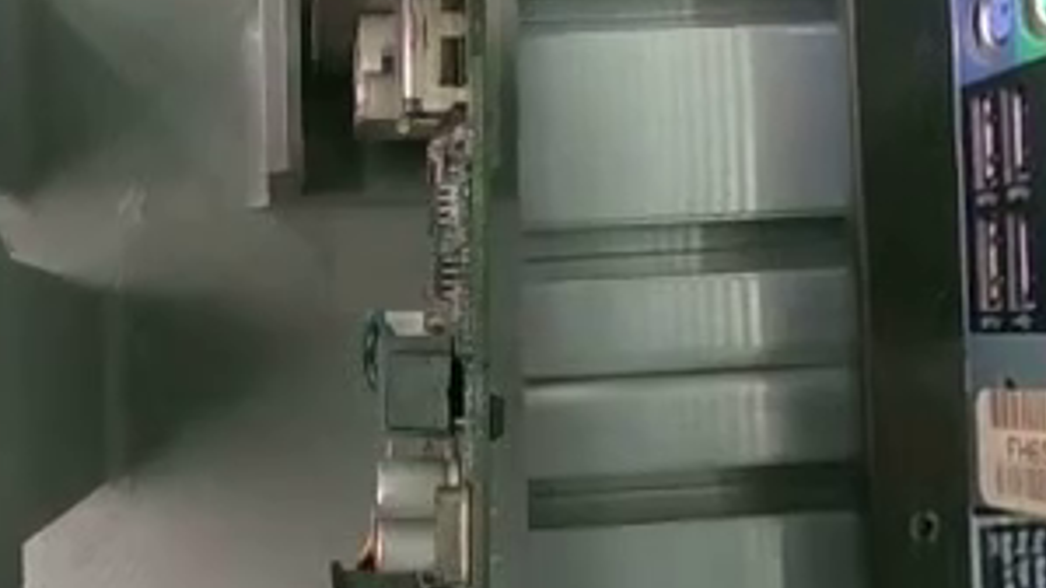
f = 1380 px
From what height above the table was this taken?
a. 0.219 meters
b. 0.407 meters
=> a
